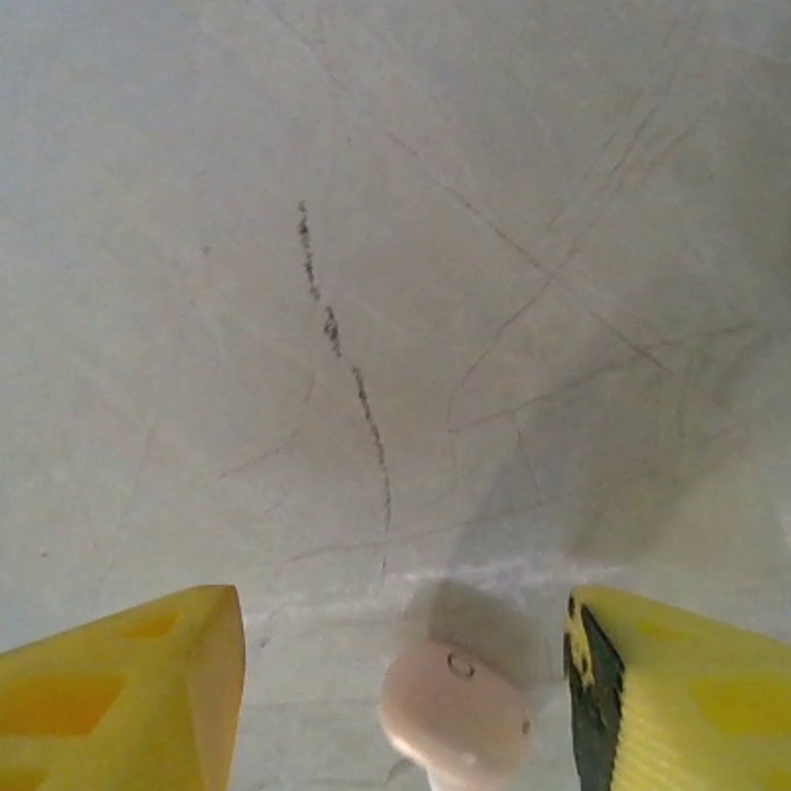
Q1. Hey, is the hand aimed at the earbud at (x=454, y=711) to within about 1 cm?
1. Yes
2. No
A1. 2

